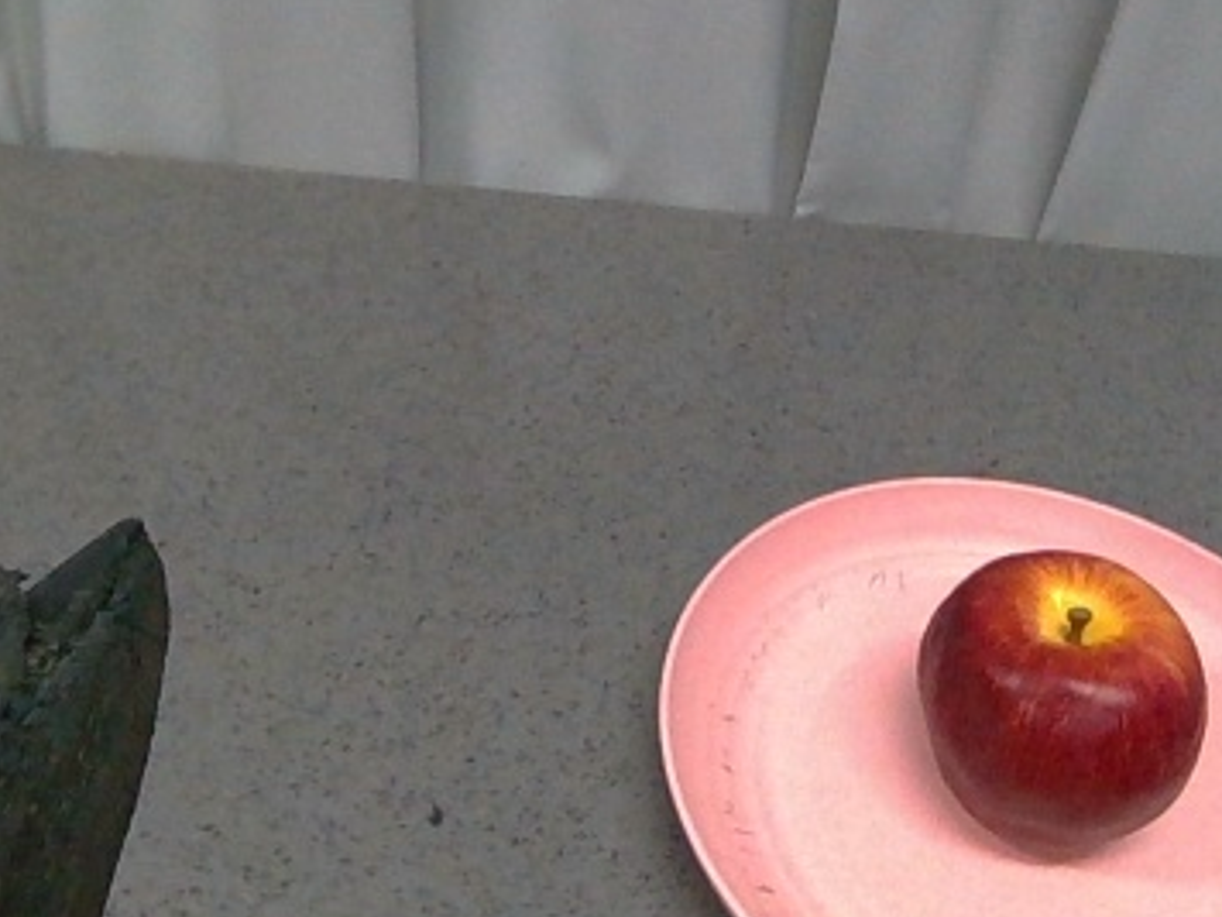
Width of the apple at column 1058, row 671 please. Give it in centimeters.
7.7
From the camera, how far is the apple at column 1058, row 671, in centimeters?
36.7
